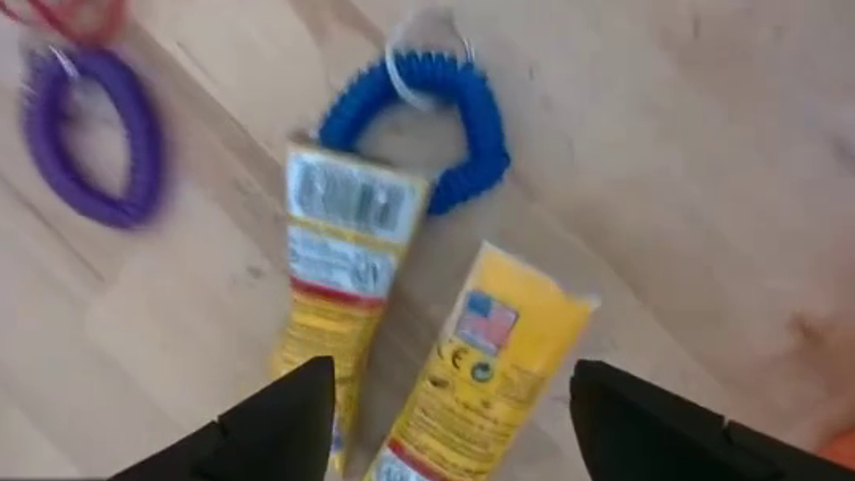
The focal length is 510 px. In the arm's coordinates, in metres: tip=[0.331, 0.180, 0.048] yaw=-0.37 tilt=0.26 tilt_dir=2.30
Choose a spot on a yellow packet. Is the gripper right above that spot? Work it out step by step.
Yellow packet: pixel (516, 319)
Spot straight below the gripper: (465, 337)
Gap right in the image ≈ 0.013 m
Gap up in the image ≈ 0.005 m
Image right, in the arm's axes = (cos(yaw), sin(yaw)) = (cos(-0.37), sin(-0.37)) = (0.932, -0.362)
Image up, in the arm's axes = (-sin(yaw), cos(yaw)) = (0.362, 0.932)
Move = gap right × image right + gap up × image up = 0.013 × (0.932, -0.362) + 0.005 × (0.362, 0.932) = (0.014, 0.000) m
Target = tip + move = (0.331, 0.180) + (0.014, 0.000) = (0.345, 0.180) m
Distance to move = √(0.014² + 0.000²) = 0.014 m
Lined up (within 0.02 m)? 0.014 < 0.02, so yes
